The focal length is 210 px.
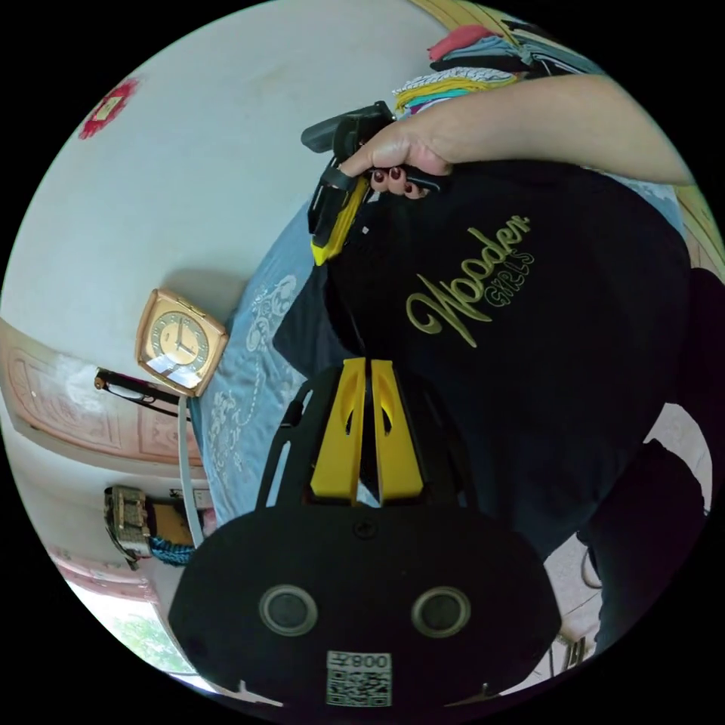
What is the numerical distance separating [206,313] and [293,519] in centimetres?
77.7

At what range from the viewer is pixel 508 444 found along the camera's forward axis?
0.483ft

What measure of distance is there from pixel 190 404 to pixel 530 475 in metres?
1.058

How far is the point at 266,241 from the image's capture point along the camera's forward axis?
24.22 inches

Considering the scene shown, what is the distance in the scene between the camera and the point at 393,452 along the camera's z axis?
7.3 centimetres

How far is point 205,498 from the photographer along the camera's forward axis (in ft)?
4.236

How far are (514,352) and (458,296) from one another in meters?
0.084

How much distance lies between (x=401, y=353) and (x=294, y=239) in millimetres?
524

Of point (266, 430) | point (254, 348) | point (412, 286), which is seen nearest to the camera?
point (412, 286)

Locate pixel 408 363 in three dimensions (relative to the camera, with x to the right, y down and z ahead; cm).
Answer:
(4.4, -0.5, 22.2)

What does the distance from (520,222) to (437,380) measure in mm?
217

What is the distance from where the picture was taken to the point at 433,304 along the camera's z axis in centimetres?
21.8

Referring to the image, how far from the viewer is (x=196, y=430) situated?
65.2cm

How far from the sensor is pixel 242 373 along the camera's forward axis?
506mm

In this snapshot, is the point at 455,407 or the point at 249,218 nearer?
the point at 455,407

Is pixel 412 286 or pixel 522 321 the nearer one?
pixel 522 321

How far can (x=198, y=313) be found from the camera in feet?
1.857

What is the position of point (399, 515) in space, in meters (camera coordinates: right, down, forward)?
(0.009, 0.040, 0.050)

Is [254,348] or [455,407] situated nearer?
[455,407]

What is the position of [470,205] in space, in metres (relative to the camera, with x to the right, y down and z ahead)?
(0.143, -0.223, 0.218)

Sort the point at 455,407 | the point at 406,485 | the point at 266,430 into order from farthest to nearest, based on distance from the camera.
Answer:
1. the point at 266,430
2. the point at 455,407
3. the point at 406,485

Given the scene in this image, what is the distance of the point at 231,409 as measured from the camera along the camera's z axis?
0.509 metres
